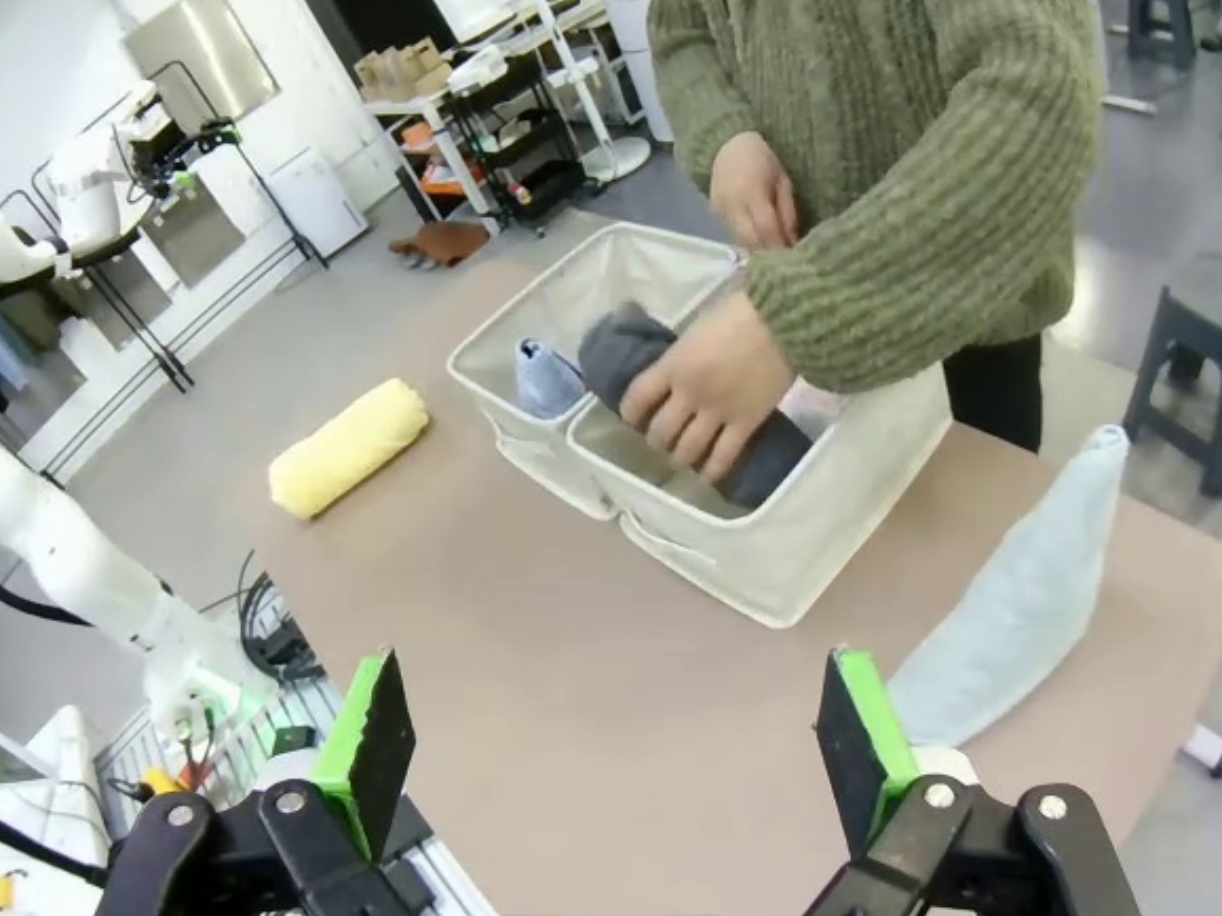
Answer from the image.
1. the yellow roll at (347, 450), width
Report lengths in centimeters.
About 8.8 cm, judging by the image.
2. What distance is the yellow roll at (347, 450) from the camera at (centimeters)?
Close to 94.2 cm.
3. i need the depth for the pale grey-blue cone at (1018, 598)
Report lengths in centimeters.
Its depth is about 42.7 cm.
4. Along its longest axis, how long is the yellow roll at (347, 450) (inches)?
It's 9.3 in long.
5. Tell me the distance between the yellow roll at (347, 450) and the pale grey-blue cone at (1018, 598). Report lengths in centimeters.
Best guess: 78.6 cm.
